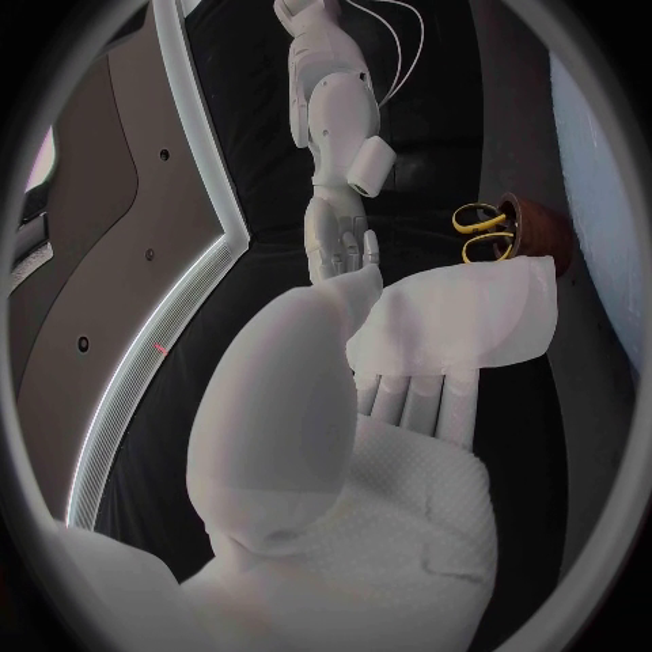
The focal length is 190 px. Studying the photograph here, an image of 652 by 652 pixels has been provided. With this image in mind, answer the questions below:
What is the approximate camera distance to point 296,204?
1.221 m

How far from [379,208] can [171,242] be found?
1.416 meters

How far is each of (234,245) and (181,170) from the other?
2.149 ft

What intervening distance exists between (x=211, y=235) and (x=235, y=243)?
0.227 metres

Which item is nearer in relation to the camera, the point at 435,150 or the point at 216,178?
the point at 435,150

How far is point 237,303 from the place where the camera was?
1051mm

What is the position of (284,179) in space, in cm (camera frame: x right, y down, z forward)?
(-29.9, -82.4, 112.0)

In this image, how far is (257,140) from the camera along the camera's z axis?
95.5 centimetres

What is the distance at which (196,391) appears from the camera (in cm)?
74.4

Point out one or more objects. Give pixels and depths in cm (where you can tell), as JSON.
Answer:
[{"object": "mask", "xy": [462, 317]}, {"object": "scissors", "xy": [476, 231], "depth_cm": 21.1}, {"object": "brown cup", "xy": [523, 228]}]

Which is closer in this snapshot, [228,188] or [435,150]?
[435,150]

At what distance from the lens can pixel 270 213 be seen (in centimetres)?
133.3

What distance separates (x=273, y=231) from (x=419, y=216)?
3.655ft

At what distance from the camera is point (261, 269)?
3.902 feet

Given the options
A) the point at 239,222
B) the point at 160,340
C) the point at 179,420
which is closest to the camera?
the point at 179,420

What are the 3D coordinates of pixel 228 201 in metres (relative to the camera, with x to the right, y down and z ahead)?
(-0.800, -0.814, 1.245)

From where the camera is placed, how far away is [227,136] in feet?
3.173

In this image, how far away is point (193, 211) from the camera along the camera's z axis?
3.396 ft
